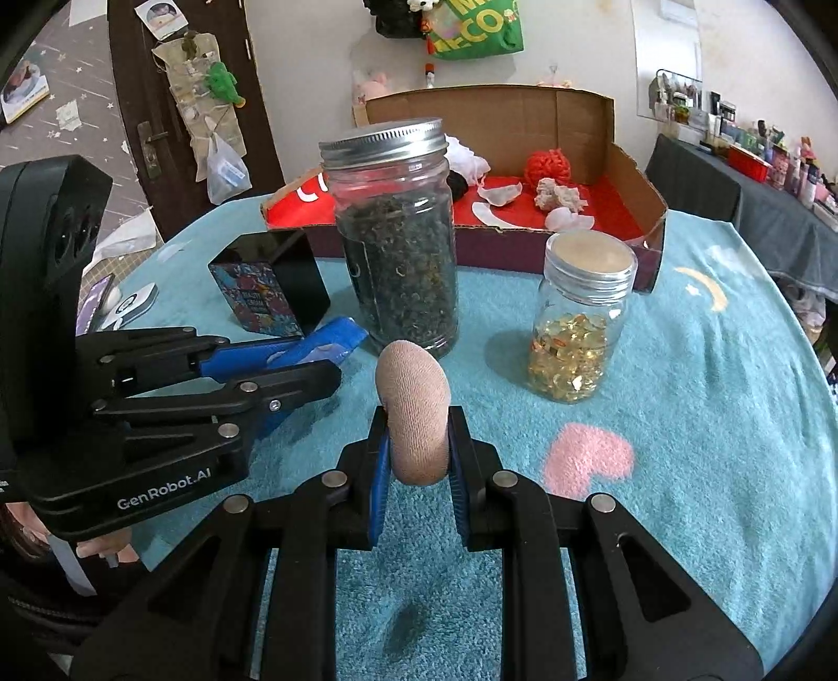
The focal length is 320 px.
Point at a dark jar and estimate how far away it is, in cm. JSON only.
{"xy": [385, 171], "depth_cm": 11.5}
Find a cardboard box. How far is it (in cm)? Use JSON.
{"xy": [502, 121], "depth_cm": 36.2}
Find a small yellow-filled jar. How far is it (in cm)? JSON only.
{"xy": [589, 268], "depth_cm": 10.7}
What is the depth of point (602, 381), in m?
0.157
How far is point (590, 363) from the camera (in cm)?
13.7
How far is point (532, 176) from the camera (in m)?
0.350
